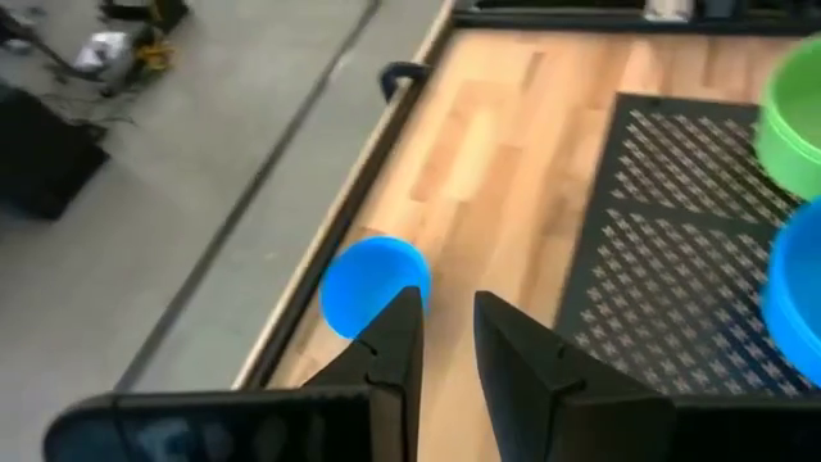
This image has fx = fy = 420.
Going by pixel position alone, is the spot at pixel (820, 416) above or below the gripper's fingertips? The spot at pixel (820, 416) appears below the gripper's fingertips in the 2D image.
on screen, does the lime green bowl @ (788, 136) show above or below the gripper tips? The lime green bowl @ (788, 136) appears above the gripper tips in the photo.
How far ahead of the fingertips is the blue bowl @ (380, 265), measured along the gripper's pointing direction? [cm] In the pointing direction, the distance still to close between the jaws and the blue bowl @ (380, 265) is 34.3 centimeters.
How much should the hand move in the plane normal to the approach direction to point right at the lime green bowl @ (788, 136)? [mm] To center the lime green bowl @ (788, 136) on the tool axis, the gripper moves 204 millimeters right and 28 millimeters up.
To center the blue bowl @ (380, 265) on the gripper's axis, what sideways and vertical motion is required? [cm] The sideways and vertical offset from the gripper's axis to the blue bowl @ (380, 265) is 5.0 centimeters left and 14.1 centimeters down.
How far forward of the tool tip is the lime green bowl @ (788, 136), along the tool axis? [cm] The fingertips would draw even with the lime green bowl @ (788, 136) after a forward move of 14.5 centimeters.
